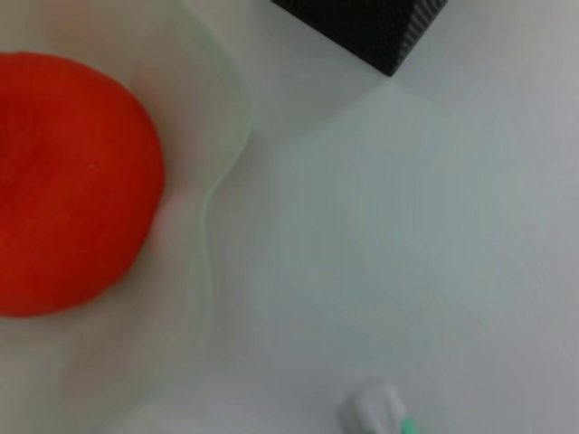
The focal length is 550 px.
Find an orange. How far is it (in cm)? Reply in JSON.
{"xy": [63, 181], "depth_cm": 16.4}
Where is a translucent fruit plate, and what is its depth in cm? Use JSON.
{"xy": [184, 208], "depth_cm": 16.1}
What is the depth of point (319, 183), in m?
0.21
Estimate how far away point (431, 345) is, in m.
0.20
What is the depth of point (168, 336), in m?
0.17
